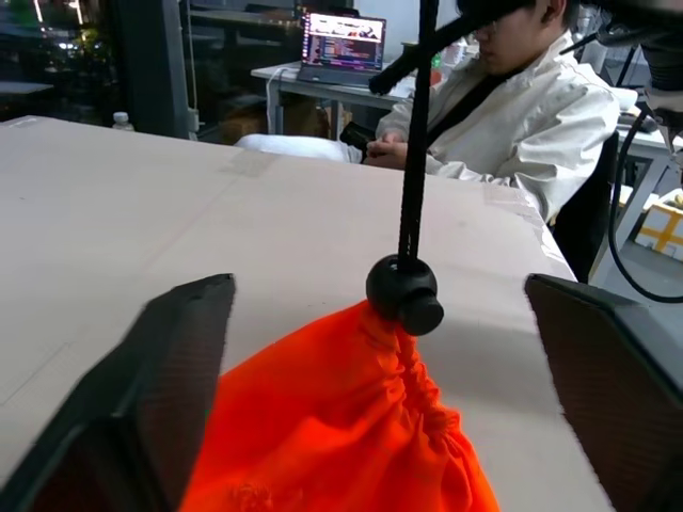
From where the camera is, is pixel (552, 62) the more distant one compared to pixel (588, 297)?
=> yes
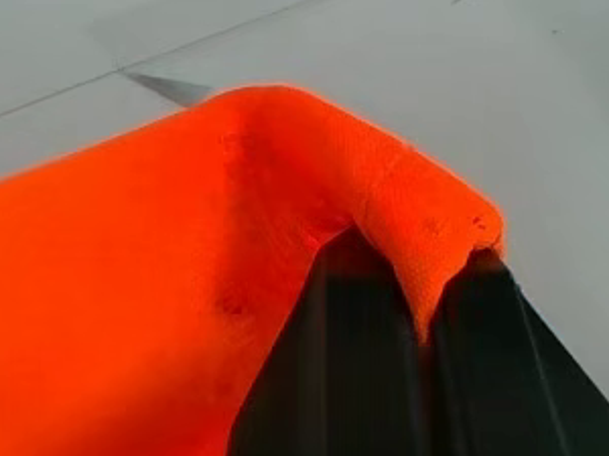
From where the camera is, is pixel (449, 76) the more distant one compared to pixel (421, 173)?
=> yes
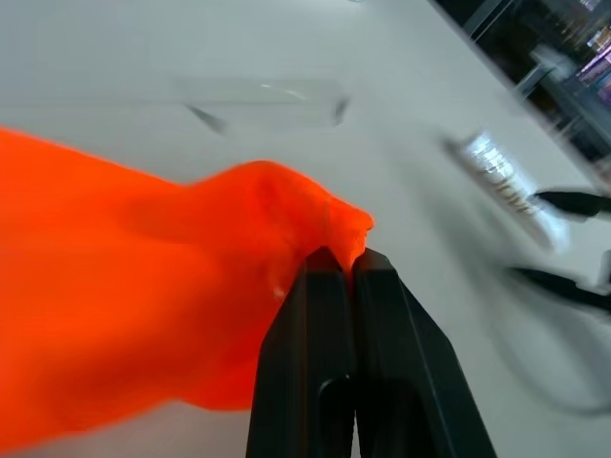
From where the camera is, is pixel (449, 241) the more distant one compared to pixel (329, 290)?
=> yes
